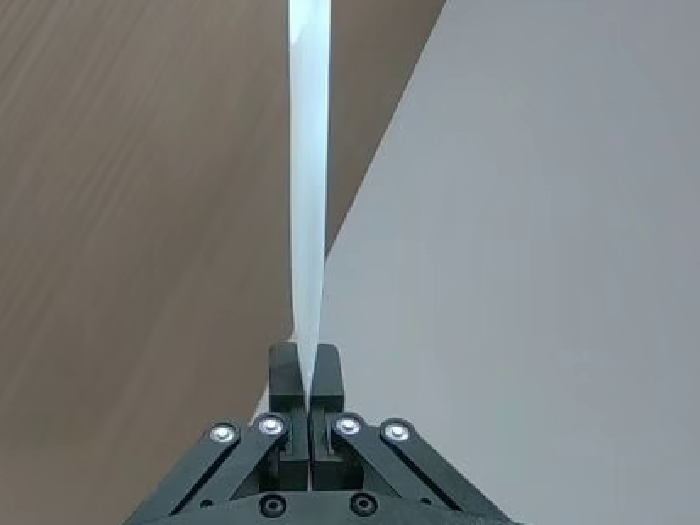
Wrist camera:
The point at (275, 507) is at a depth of 0.122 m.
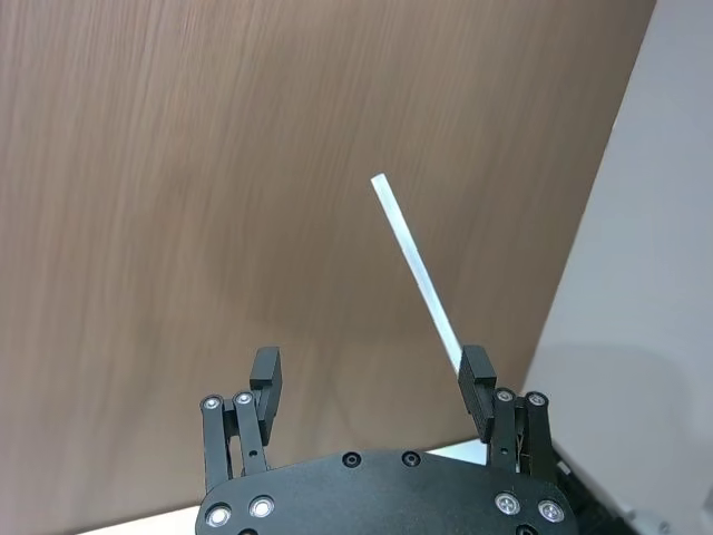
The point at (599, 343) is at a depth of 0.678 m.
